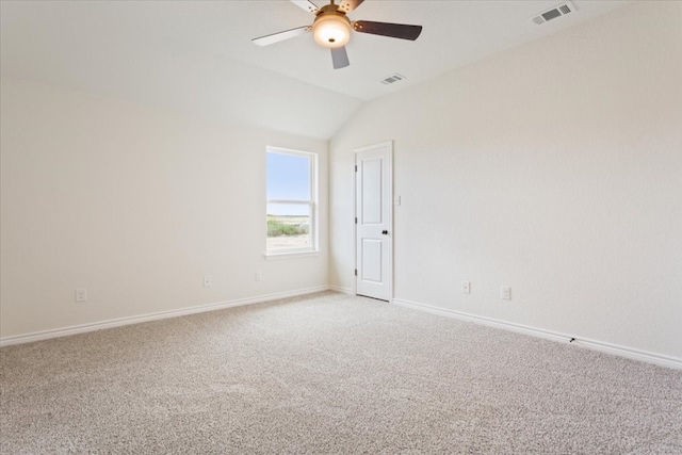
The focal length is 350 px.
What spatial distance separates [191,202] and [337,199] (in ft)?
6.86

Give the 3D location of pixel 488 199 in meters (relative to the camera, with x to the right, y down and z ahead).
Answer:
(1.53, -0.29, 3.67)

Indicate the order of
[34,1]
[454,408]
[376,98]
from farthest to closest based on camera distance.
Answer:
[376,98]
[34,1]
[454,408]

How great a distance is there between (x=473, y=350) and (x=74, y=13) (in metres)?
4.13

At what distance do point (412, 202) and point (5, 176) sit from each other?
4.03 m

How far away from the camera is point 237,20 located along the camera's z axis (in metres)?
2.88

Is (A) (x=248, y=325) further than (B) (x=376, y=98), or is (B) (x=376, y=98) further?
(B) (x=376, y=98)

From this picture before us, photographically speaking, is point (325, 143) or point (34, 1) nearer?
point (34, 1)

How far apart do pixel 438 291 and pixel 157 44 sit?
12.4 feet

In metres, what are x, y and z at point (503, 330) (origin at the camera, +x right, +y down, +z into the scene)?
(1.60, 1.02, 3.49)

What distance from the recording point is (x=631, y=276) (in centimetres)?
280

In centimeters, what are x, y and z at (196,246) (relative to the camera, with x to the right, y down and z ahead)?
(-172, 23, 423)

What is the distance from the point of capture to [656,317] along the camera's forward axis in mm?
2691

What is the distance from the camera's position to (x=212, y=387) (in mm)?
2309

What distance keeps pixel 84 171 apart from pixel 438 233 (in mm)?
3755

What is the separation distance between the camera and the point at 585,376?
2.46 metres

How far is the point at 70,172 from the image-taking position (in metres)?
3.41

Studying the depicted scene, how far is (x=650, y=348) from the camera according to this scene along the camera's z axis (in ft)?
8.90

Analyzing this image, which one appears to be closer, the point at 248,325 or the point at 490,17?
the point at 490,17

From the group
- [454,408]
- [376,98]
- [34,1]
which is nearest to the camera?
[454,408]

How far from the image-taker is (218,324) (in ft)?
12.3

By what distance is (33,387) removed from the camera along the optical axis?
2.32 metres

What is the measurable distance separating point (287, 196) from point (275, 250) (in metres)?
0.80
